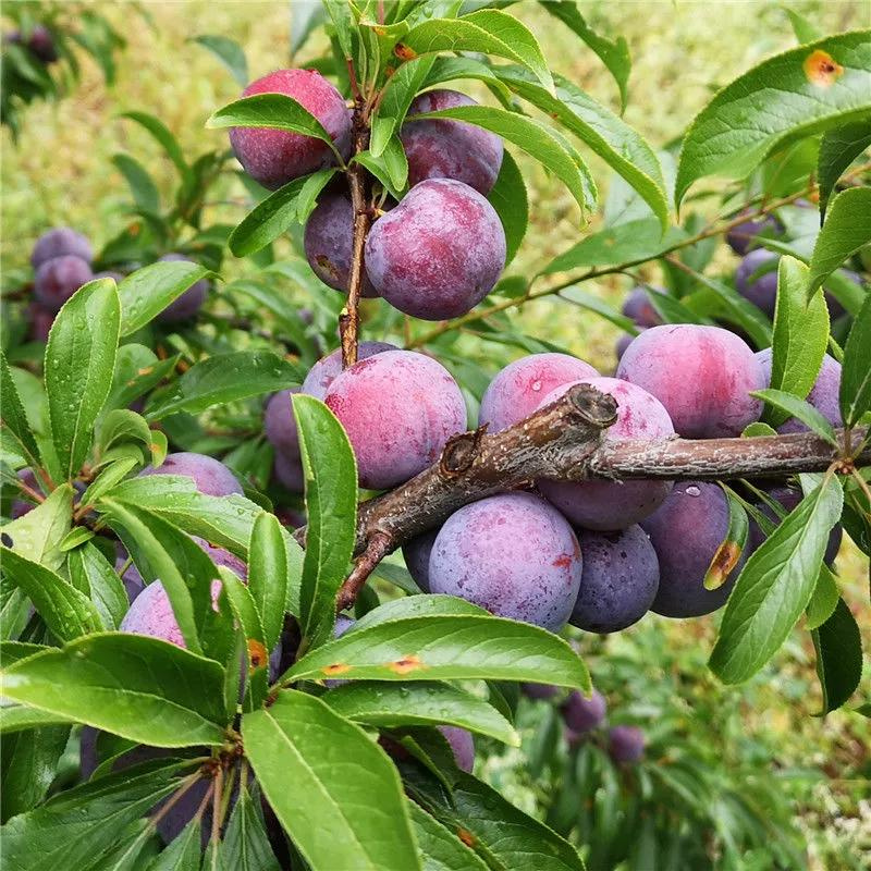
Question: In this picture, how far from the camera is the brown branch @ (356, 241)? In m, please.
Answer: 0.488 meters

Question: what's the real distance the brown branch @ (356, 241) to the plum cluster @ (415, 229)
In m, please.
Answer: 0.033 meters

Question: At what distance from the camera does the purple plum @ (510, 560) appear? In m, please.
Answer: 0.420 meters

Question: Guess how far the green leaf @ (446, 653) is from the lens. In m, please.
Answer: 0.381 meters

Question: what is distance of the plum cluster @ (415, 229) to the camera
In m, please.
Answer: 0.463 meters

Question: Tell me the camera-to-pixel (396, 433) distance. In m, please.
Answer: 0.444 meters

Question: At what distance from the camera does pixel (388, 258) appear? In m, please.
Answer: 0.467 meters

